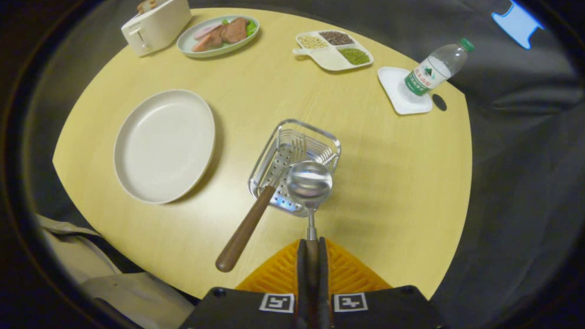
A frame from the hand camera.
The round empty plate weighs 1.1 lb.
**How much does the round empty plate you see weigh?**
1.1 lb

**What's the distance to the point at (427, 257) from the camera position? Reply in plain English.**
The depth is 273 mm.

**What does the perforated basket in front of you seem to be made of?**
Shiny metal

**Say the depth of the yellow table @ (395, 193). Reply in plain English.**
303 mm from the camera.

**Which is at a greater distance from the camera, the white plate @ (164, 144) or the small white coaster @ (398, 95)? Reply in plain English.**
Looks like the small white coaster.

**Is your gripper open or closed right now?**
It is closed around a utensil's handle.

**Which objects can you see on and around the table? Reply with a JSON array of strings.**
["table", "round plate", "oval plate with food", "divided dish", "bottle", "white coaster", "metal basket", "fork", "spoon", "white toaster"]

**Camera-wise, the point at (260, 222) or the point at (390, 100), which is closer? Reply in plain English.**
The point at (260, 222), it seems.

